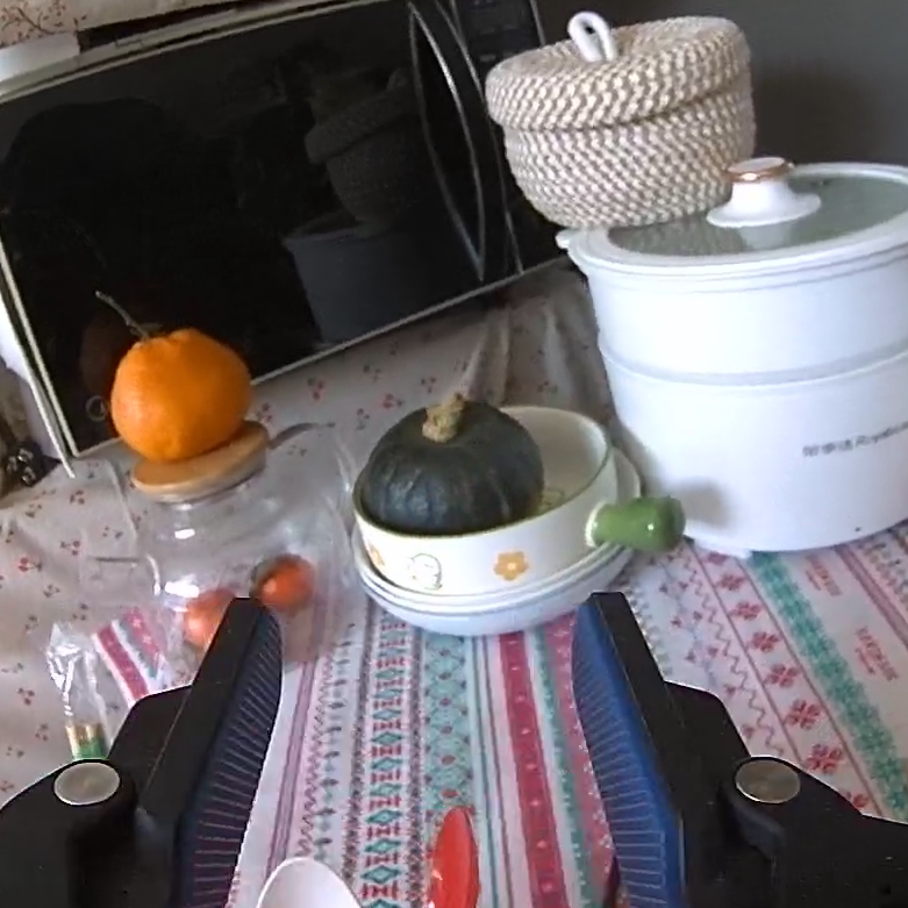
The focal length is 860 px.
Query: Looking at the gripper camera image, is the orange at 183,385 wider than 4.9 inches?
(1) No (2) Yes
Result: (1)
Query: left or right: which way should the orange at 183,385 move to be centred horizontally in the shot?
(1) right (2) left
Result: (1)
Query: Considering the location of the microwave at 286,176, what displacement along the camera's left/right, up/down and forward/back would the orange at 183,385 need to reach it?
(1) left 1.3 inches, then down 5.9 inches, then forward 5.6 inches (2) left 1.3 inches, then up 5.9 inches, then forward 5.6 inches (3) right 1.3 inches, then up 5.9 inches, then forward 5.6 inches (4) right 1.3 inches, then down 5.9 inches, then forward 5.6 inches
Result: (3)
